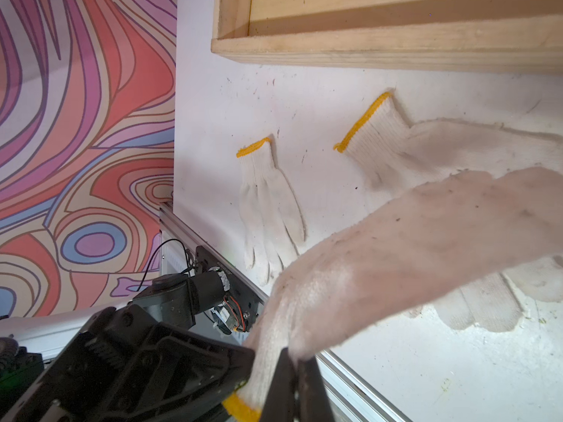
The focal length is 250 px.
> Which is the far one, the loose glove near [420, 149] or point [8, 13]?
My answer is point [8, 13].
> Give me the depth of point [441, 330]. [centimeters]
About 23.0 centimeters.
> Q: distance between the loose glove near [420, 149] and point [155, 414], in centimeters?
My estimate is 25.9 centimeters.
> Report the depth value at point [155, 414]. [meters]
Somewhere near 0.130 meters.
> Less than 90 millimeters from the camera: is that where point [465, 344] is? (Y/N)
N
